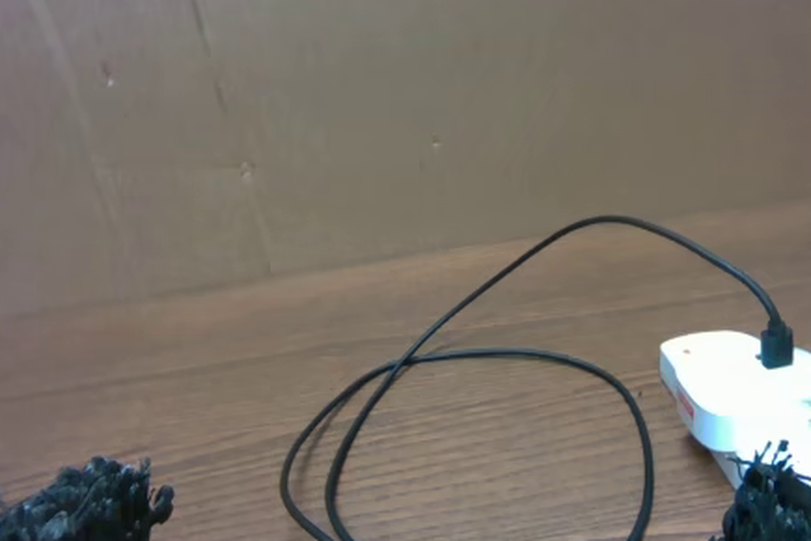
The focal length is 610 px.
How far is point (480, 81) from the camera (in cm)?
56.7
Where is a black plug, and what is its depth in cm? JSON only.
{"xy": [778, 332], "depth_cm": 30.1}
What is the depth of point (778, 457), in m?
0.283
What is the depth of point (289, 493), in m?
0.360
